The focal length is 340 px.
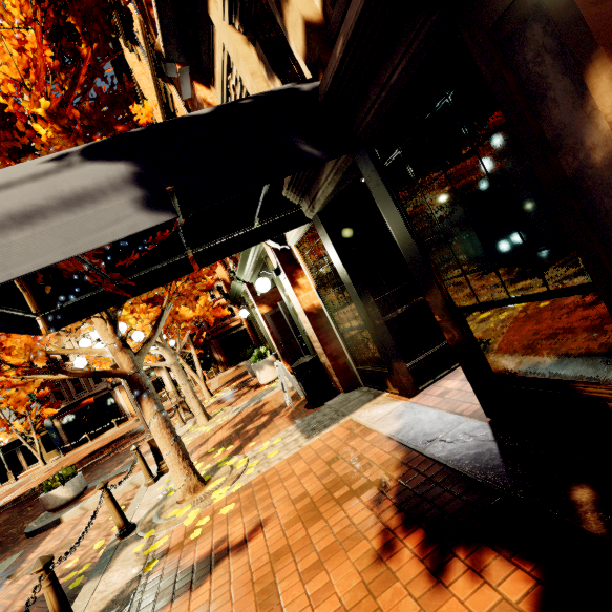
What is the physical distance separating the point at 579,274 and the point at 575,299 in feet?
0.69

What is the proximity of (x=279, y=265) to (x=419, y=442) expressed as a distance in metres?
4.10

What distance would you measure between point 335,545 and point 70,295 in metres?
3.76

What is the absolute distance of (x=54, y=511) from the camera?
343 inches

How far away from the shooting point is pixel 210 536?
152 inches

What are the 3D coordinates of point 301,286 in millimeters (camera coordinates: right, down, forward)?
(-91, -397, 6606)

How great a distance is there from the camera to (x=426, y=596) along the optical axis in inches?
80.5

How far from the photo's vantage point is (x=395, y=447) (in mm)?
3833

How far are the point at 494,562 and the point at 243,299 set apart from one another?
1326 centimetres

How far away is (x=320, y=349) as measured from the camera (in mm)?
6667

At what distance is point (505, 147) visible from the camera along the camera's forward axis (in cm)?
218

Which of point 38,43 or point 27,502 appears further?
point 27,502

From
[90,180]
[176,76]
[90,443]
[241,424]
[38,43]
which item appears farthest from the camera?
[90,443]

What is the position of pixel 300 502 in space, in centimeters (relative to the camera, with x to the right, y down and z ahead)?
(-6, 212, 366)

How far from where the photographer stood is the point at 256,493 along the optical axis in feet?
14.2

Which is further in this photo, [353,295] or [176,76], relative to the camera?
[176,76]

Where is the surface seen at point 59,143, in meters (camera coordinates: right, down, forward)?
(-3.02, -1.99, 4.00)

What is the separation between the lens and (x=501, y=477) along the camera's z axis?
264 cm

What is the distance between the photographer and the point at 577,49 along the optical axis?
5.33 ft

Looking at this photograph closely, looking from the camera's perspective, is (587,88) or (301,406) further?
(301,406)

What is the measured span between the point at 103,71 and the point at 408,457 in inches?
313

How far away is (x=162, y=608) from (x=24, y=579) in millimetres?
4676

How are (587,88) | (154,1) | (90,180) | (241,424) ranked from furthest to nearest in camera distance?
1. (241,424)
2. (154,1)
3. (90,180)
4. (587,88)
